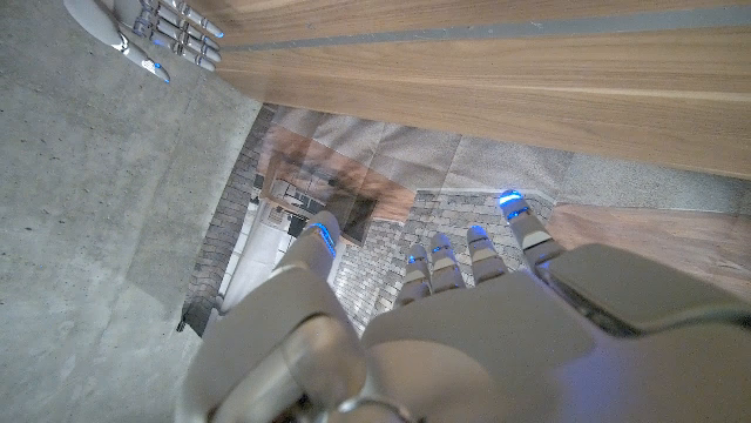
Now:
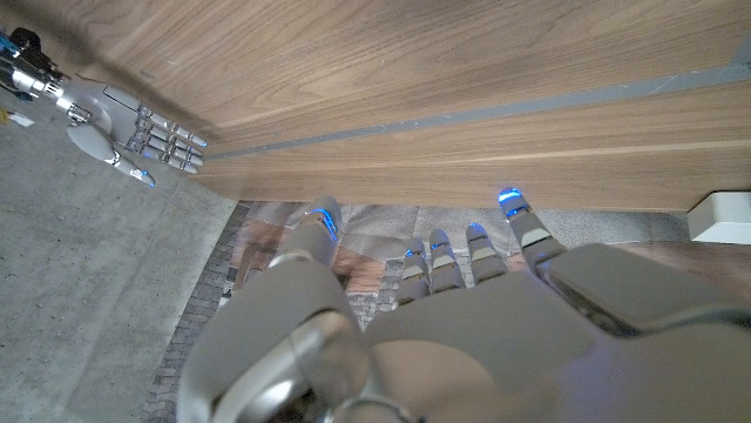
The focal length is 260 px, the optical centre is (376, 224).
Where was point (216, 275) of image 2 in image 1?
[244, 180]
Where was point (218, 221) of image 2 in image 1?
[243, 123]
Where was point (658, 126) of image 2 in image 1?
out of view
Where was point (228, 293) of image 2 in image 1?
[255, 199]
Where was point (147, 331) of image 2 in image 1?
[184, 224]
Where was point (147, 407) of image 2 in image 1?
[191, 287]
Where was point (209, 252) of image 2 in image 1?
[235, 155]
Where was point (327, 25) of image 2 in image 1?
out of view
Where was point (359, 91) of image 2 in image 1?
out of view
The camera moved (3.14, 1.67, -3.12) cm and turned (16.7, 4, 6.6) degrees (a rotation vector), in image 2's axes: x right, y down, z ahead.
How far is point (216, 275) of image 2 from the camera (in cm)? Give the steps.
Match in image 1: (244, 180)
Lens distortion: small
With the camera's turn undone = (244, 180) rotated by (-16.7, -4, -6.6) degrees = (220, 273)
Shift in x = 220 - 216 = 4 px, too small to triangulate
Depth ≈ 94.5 cm
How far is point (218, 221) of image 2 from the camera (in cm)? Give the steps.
Match in image 1: (243, 123)
Lens distortion: small, but non-square pixels can throw off triangulation
Depth ≈ 105.8 cm
